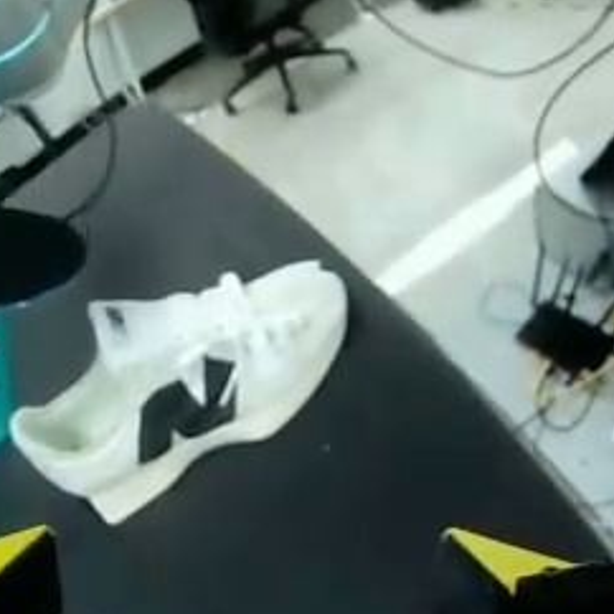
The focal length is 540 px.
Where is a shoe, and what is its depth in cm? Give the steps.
Pixel: (206, 371)
Opposite edges: (26, 458), (342, 279)
Size in pixels = √((342 − 26)² + (458 − 279)²) = 363 px
Physical size ≈ 28.7 cm
Depth = focal length × physical size / size in pixels = 540 × 28.7 / 363 = 42.7 cm
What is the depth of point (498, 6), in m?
2.163
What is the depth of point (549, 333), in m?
1.013
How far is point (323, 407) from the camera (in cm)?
42.0
